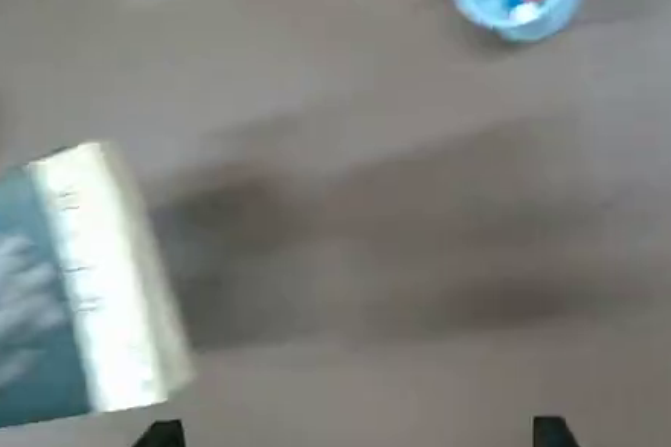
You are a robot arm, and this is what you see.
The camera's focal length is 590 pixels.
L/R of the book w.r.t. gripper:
left
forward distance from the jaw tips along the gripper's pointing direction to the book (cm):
24.4
